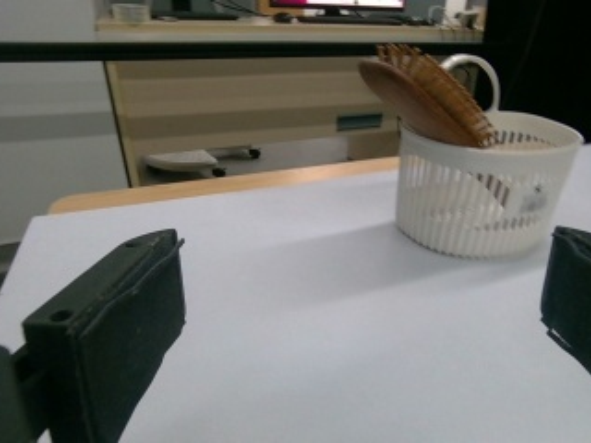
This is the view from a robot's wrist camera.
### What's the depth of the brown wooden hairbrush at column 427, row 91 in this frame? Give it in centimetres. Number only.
27.7

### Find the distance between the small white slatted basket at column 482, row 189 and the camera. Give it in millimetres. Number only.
307

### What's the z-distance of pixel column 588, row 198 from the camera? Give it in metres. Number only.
0.457

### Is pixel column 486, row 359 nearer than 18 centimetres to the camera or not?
No.

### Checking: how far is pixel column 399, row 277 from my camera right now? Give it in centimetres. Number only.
32.3

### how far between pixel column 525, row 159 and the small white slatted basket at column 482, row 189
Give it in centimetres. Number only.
3.7

